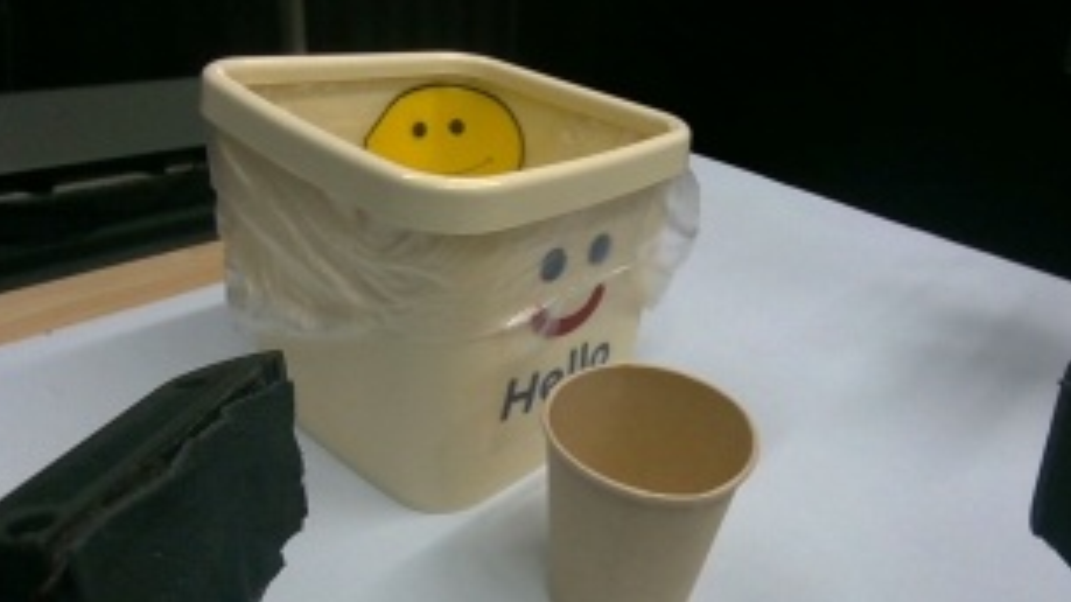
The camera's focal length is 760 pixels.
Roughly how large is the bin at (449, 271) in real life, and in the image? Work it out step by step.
Actual size ≈ 19.3 cm
Opposite edges: (229, 281), (666, 281)
Size in pixels = 666 − 229 = 437 px
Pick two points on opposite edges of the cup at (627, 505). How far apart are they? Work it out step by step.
Actual size ≈ 5.8 cm
Opposite edges: (551, 505), (726, 505)
Size in pixels = 726 − 551 = 175 px
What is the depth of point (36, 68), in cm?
156.1
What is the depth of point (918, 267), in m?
0.62
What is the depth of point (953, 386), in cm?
46.7
